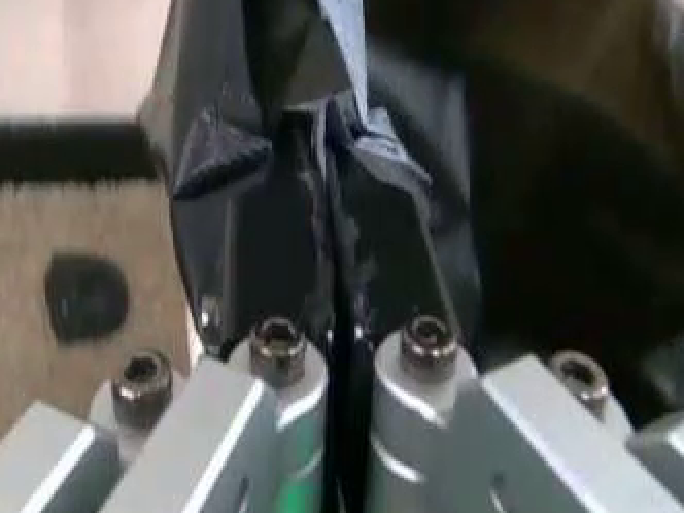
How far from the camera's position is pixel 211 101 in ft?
0.411

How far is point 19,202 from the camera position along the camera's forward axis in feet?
1.637

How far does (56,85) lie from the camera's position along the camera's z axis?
18.44 inches

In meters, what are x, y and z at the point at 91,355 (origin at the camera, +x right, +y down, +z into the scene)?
(-0.180, 0.054, 0.470)

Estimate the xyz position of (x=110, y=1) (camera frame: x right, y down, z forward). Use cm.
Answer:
(-16.2, -13.4, 44.2)

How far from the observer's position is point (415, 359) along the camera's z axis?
3.67 inches

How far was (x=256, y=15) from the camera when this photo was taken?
12.9 centimetres

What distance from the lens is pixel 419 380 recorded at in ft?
0.306

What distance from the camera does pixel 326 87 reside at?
128 mm

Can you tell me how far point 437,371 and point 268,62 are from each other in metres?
0.059

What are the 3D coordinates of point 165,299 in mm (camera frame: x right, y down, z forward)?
(-138, 26, 517)

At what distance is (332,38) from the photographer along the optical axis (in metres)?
0.129

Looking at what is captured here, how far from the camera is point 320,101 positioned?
128 millimetres
